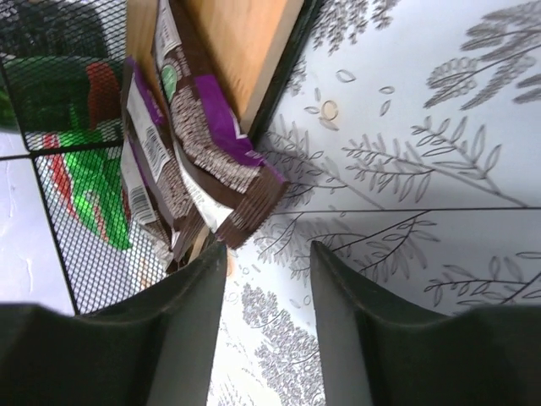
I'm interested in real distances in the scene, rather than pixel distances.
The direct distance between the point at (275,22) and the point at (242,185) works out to 0.06 metres.
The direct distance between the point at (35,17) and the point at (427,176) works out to 0.37 metres.
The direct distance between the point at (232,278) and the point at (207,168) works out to 0.11 metres.
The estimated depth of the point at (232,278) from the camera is 0.24 metres.
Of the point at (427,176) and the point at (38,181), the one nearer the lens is the point at (427,176).
